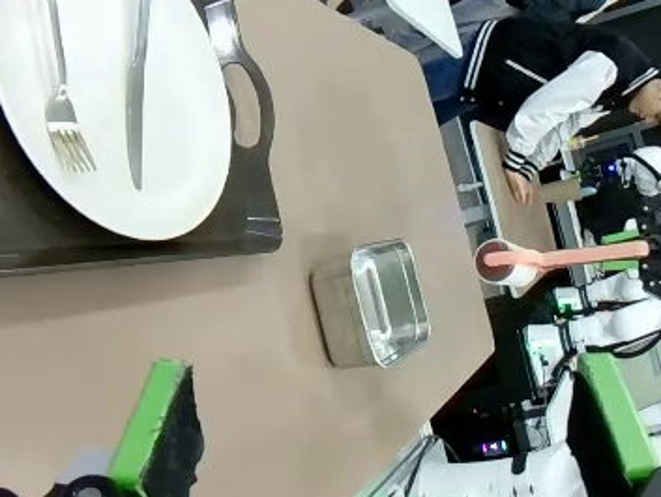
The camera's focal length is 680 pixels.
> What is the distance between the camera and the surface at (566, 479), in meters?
I'd say 1.044 meters.
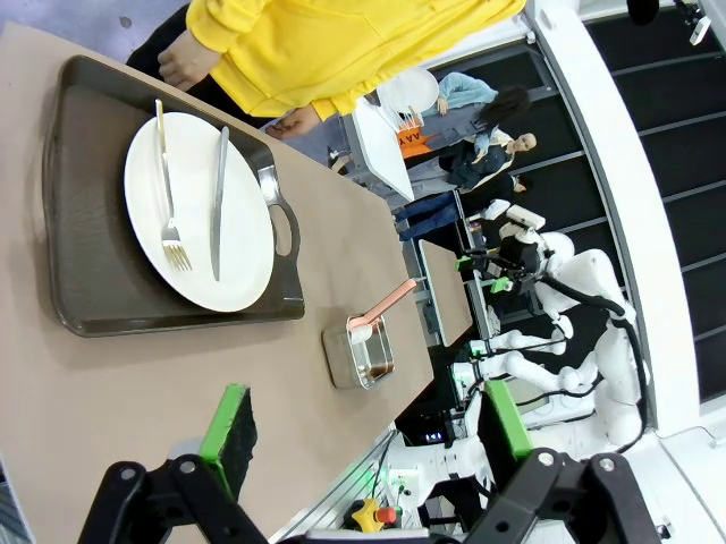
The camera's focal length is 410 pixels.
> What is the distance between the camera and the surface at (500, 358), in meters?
I'd say 2.121 meters.
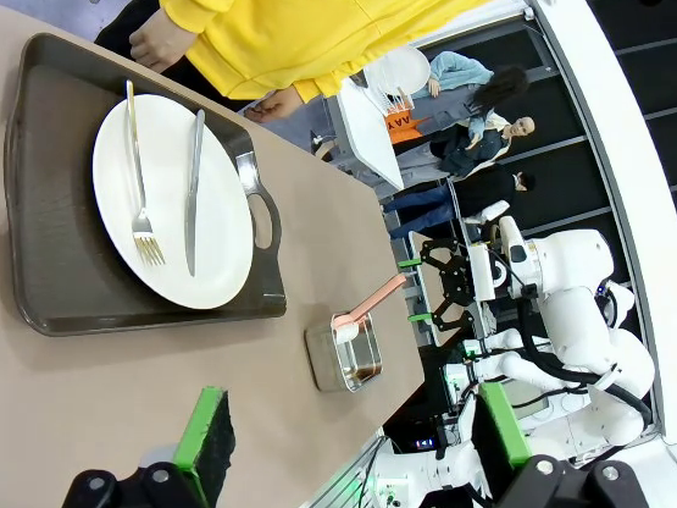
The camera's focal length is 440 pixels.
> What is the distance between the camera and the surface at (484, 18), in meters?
I'd say 3.891 meters.
